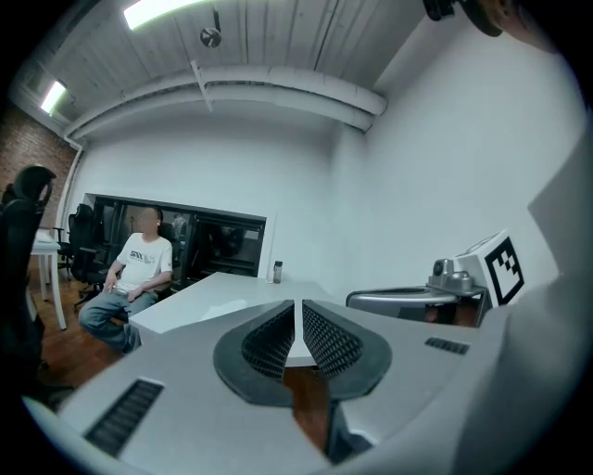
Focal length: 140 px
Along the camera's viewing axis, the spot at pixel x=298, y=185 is 145.5 cm out.
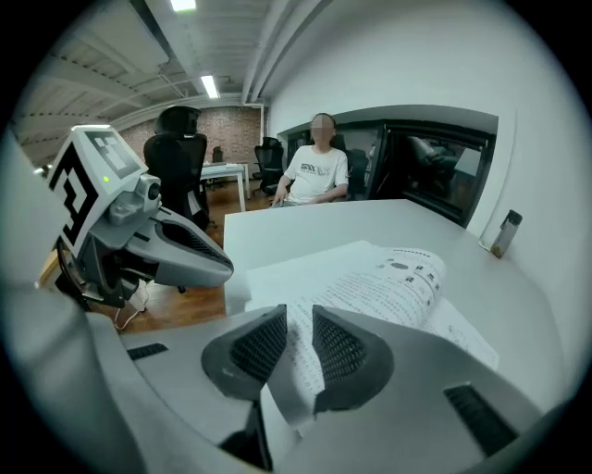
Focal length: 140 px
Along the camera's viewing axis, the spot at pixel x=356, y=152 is 133.4 cm out.
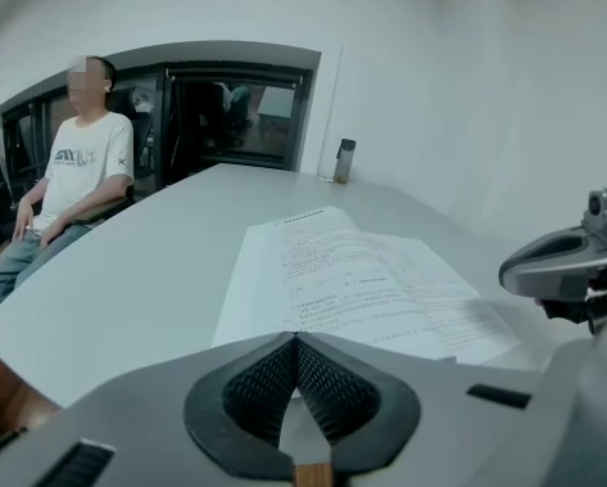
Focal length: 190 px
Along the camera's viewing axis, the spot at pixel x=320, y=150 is 90.2 cm out.
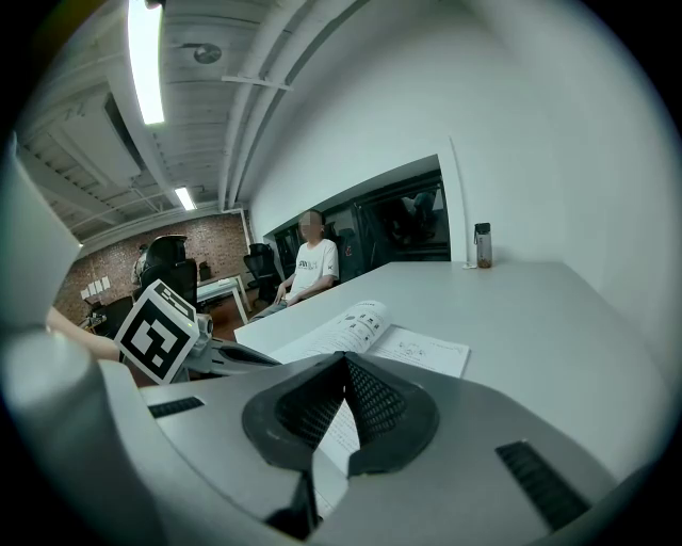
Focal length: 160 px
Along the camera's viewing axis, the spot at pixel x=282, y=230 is 294.9 cm out.
